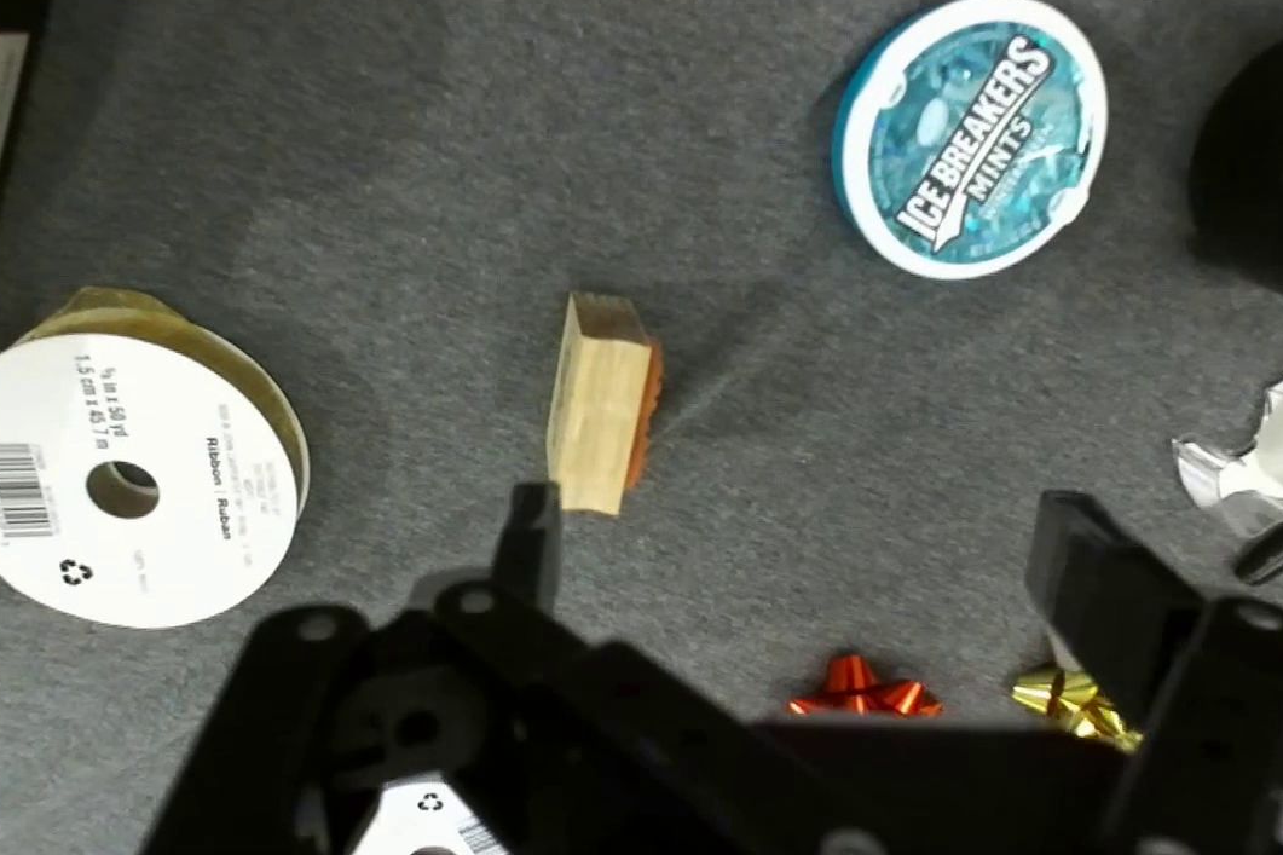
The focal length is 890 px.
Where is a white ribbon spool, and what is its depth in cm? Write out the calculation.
Pixel: (127, 479)
Edges: (26, 338), (231, 606)
Apparent size = √((231 - 26)² + (606 - 338)²) = 337 px
Real size ≈ 9.9 cm
Depth = focal length × real size / apparent size = 890 × 9.9 / 337 = 26.1 cm
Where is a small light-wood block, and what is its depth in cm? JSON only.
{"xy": [597, 408], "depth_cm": 23.8}
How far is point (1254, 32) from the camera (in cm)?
26.5
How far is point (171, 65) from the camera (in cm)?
23.7
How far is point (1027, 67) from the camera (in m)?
0.244
